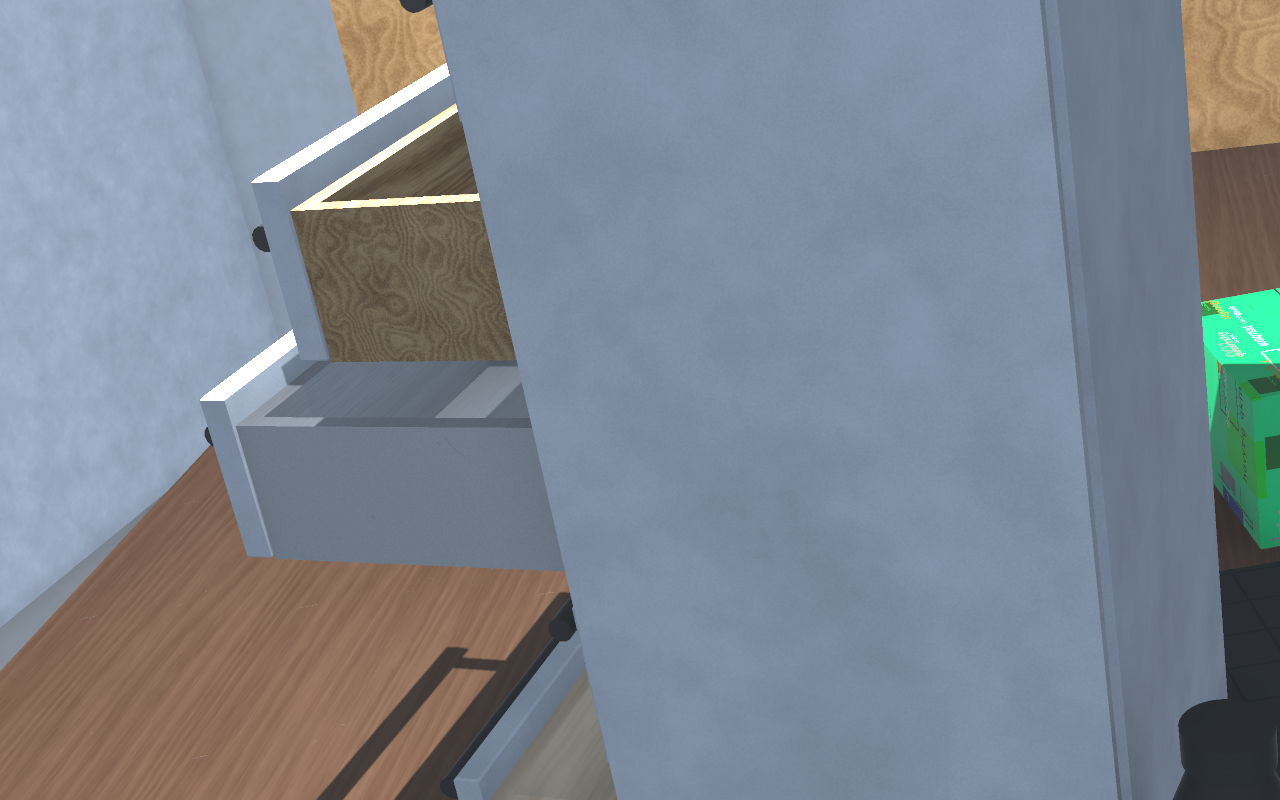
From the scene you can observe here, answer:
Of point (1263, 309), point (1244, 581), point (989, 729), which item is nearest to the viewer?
point (989, 729)

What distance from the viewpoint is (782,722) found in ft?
2.15

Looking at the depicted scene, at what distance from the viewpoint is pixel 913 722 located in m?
0.63

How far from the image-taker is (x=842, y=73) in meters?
0.54

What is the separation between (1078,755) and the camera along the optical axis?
0.61m

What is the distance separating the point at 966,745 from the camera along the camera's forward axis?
62.9cm

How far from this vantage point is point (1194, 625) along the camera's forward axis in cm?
75.2

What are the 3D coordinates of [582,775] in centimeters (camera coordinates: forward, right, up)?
(82.3, -2.6, -16.9)

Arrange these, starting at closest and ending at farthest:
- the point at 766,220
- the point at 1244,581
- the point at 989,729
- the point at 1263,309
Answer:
the point at 766,220 < the point at 989,729 < the point at 1244,581 < the point at 1263,309

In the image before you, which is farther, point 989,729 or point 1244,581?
point 1244,581

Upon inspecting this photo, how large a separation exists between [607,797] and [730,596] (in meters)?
0.24

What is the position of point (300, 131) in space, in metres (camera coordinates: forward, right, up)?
(3.825, -0.711, 0.562)

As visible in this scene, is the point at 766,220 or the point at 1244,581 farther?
the point at 1244,581

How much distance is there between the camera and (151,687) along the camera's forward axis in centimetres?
105.6

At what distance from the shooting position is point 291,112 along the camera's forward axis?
3813 millimetres

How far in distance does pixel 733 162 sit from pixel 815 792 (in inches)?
9.45

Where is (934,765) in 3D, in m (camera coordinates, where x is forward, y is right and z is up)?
(0.638, 0.103, -0.128)

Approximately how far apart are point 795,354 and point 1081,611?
0.406ft

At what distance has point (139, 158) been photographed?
144.29 inches

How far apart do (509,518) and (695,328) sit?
133mm

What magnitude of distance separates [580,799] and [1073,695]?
0.947ft

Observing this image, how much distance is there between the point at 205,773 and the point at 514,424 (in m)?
0.39
